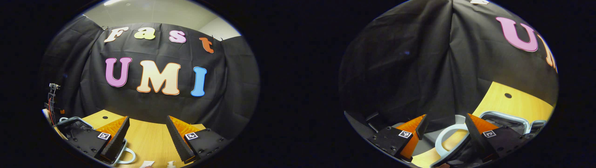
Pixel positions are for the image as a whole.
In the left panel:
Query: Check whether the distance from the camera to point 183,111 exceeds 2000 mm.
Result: No
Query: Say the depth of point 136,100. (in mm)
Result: About 706 mm
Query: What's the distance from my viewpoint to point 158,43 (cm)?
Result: About 68 cm
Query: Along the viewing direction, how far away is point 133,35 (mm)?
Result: About 703 mm
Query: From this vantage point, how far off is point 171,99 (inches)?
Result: About 26 in
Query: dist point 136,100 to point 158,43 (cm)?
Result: About 72 cm
